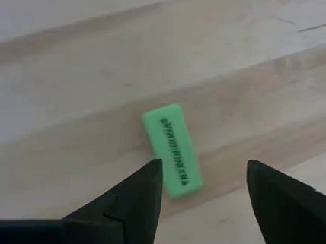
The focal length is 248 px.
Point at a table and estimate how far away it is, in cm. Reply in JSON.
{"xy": [302, 78], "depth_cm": 15.9}
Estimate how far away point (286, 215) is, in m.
0.073
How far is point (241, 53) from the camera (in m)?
0.146
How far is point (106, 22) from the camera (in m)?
0.126
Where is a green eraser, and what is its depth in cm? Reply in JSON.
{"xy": [173, 149], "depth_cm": 14.3}
